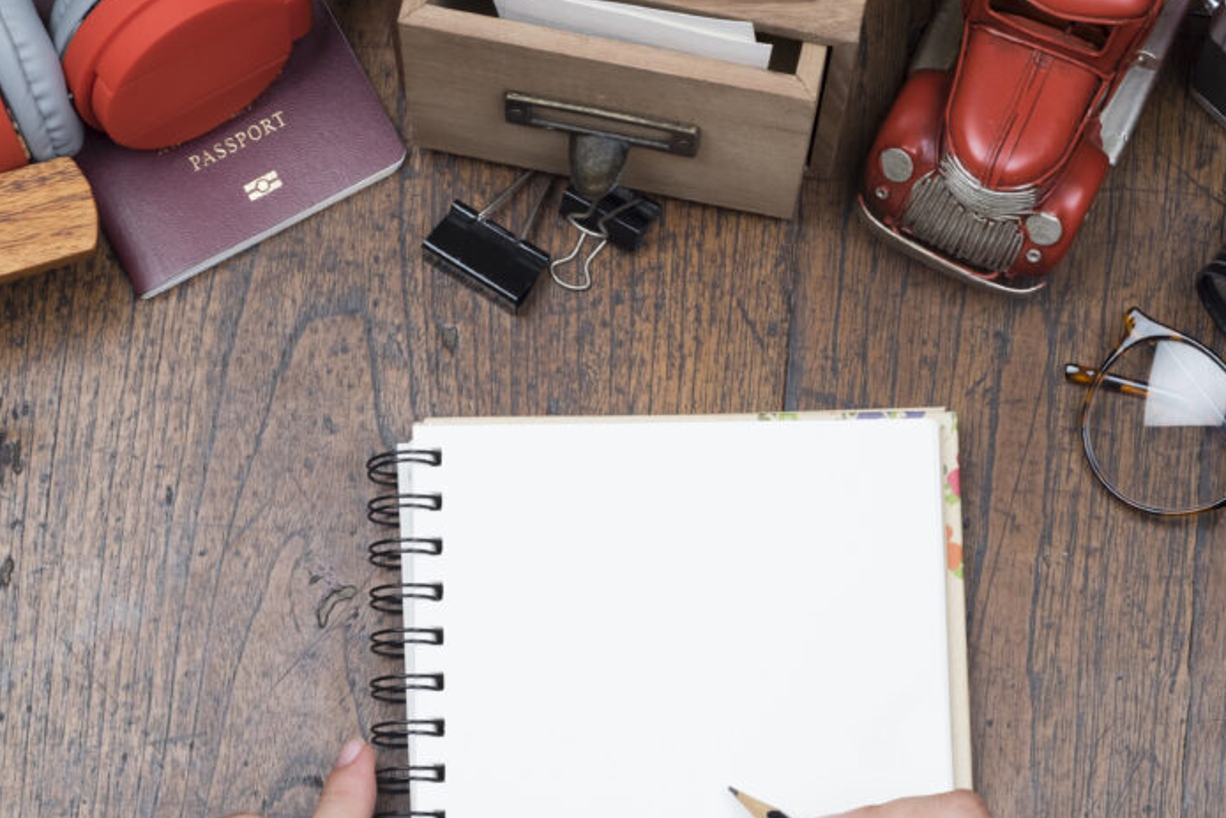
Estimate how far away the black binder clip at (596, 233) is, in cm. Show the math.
Edges: (559, 212), (660, 212)
Actual span ≈ 2.9 cm
Apparent span = 660 − 559 = 101 px
Focal length ≈ 3060 px
Distance = focal length × actual span ÷ apparent span = 3060 × 2.9 ÷ 101 = 87.9 cm
